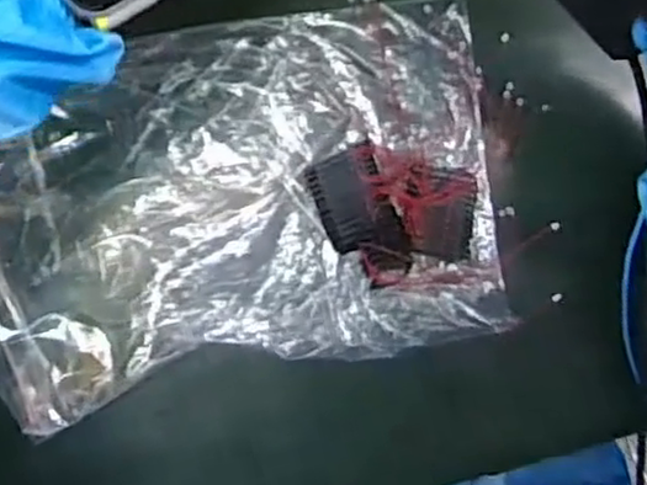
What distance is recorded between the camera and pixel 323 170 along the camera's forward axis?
0.43 meters

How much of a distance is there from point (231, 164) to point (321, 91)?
62 millimetres

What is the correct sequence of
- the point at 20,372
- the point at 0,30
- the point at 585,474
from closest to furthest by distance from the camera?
the point at 0,30 → the point at 20,372 → the point at 585,474

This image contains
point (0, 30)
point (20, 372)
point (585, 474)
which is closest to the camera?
point (0, 30)

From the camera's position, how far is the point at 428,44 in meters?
0.45

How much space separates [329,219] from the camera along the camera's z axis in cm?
42.8

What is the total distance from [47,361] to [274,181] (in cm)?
14.5

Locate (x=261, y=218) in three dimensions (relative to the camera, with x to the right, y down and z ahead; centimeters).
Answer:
(-3.2, -1.3, 44.2)

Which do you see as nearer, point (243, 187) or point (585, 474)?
point (243, 187)

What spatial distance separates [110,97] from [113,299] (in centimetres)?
10.3

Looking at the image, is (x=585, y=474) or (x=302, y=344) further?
(x=585, y=474)

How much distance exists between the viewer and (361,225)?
0.43 meters

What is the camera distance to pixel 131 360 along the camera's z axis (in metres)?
0.43

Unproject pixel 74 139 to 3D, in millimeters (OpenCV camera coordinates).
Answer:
(-126, -52, 436)

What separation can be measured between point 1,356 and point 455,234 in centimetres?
23.4

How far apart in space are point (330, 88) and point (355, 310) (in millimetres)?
120

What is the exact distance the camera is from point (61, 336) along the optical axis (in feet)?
1.41

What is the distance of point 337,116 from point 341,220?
6.0cm

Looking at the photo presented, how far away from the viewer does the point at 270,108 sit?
1.457ft

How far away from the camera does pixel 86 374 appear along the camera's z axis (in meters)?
0.43

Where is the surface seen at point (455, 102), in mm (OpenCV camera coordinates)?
(72, -76, 452)

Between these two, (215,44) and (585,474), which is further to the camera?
(585,474)

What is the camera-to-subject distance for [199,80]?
0.44m
